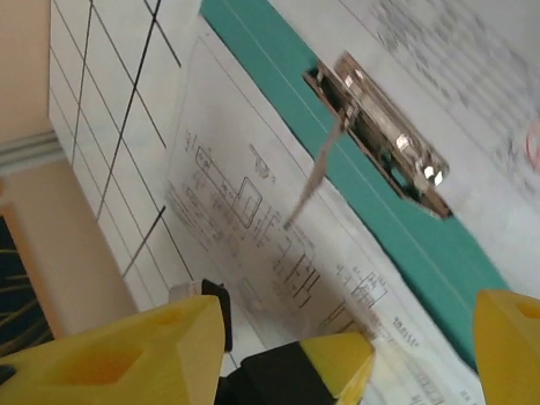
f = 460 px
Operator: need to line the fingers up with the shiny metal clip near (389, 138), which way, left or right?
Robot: right
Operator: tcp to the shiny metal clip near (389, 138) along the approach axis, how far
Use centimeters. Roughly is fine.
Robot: 12 cm
